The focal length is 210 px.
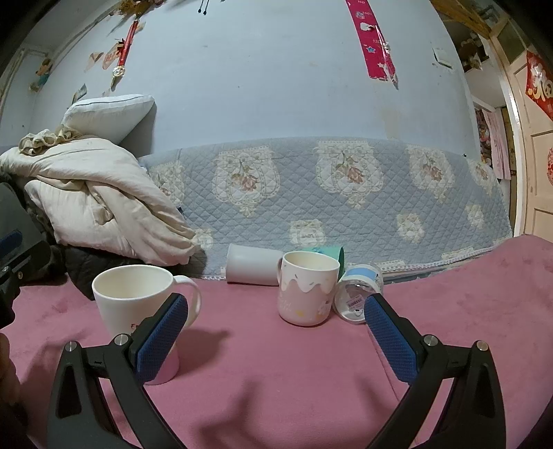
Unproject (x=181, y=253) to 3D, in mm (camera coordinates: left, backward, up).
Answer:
(200, -414, -43)

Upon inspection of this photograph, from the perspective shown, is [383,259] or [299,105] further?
[299,105]

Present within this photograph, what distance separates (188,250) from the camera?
0.429 meters

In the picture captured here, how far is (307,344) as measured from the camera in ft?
0.782

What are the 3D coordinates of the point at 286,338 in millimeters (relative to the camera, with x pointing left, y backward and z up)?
(-12, -251, -137)

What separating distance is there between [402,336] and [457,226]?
0.649m

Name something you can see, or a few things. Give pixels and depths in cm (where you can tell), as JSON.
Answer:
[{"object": "plain grey tumbler", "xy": [255, 264], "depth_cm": 39.6}, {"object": "teal cup", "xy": [328, 252]}, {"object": "blue band", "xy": [363, 271]}, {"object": "plush pink blanket", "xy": [276, 380], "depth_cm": 17.9}]

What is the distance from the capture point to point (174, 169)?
59.3 centimetres

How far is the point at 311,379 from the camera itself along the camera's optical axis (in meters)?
0.179

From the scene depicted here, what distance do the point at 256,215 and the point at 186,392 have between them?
455 millimetres

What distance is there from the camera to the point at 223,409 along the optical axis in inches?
5.33

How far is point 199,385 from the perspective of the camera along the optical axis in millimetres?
160

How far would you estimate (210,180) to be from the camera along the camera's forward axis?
0.578m

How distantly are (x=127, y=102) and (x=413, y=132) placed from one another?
99.9 cm

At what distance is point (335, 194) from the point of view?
535 millimetres

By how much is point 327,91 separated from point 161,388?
2.672 ft

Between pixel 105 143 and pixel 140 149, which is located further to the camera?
pixel 140 149

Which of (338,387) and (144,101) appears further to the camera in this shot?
(144,101)
